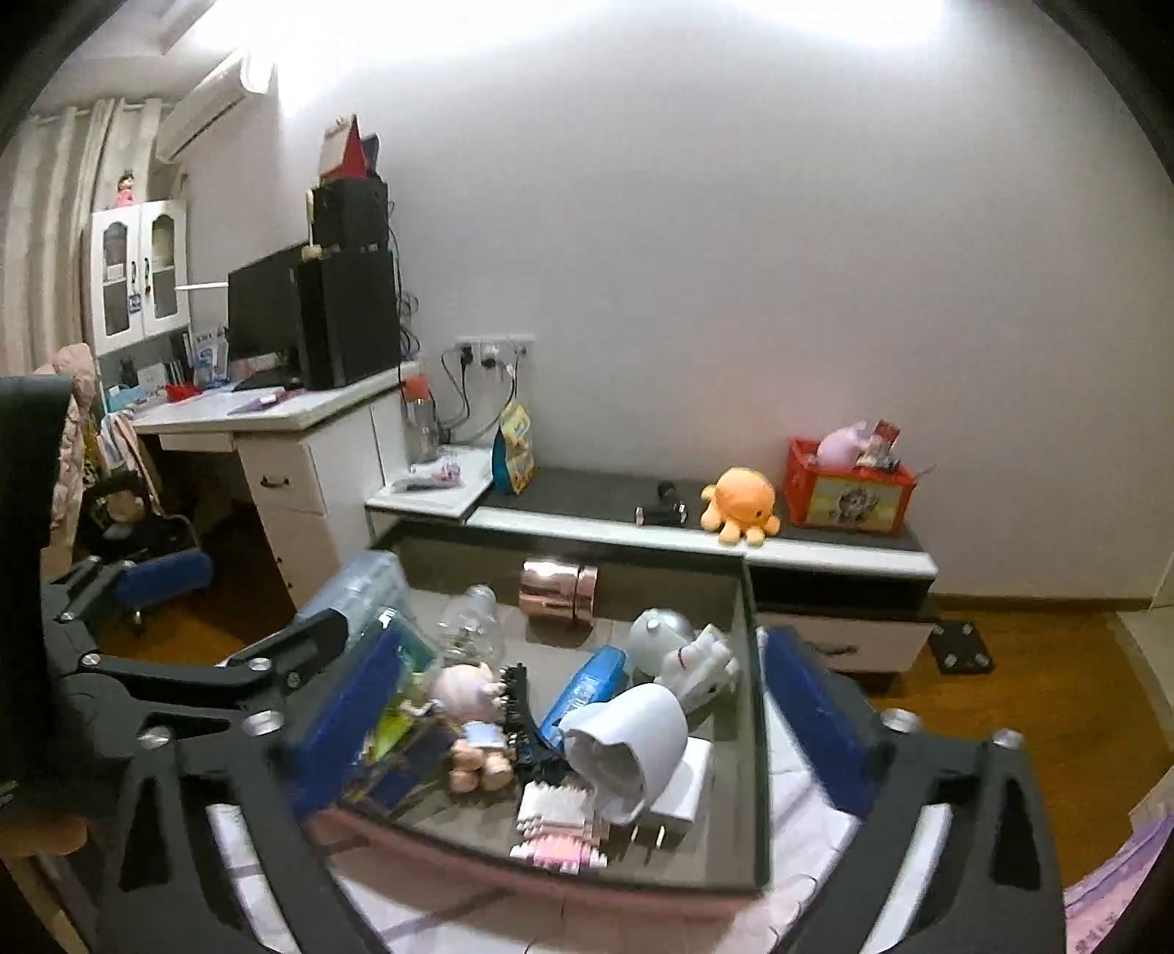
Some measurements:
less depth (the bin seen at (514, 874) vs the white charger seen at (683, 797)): bin
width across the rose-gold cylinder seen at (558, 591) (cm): 5.2
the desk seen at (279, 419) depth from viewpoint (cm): 85.4
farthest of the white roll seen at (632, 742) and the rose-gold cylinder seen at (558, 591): rose-gold cylinder
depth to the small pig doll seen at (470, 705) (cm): 21.4
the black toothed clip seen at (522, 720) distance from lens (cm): 22.1
